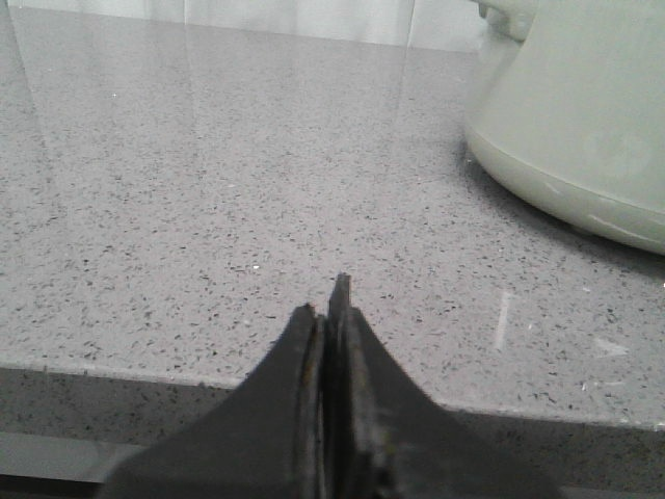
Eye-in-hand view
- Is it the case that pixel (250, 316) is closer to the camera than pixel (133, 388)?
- Nope
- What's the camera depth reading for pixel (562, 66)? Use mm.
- ~254 millimeters
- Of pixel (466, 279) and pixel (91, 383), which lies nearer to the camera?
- Pixel (91, 383)
